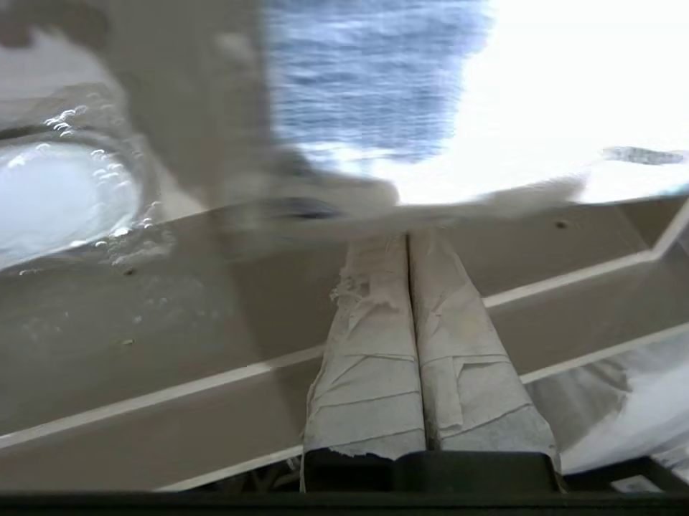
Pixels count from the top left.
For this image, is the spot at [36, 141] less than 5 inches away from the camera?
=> No
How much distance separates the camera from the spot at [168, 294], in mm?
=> 364 millimetres
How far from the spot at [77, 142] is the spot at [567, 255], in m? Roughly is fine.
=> 0.33 metres
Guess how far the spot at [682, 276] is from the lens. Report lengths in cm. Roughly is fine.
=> 31 centimetres
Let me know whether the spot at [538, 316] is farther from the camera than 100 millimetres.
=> Yes
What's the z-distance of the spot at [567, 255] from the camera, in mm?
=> 318 millimetres
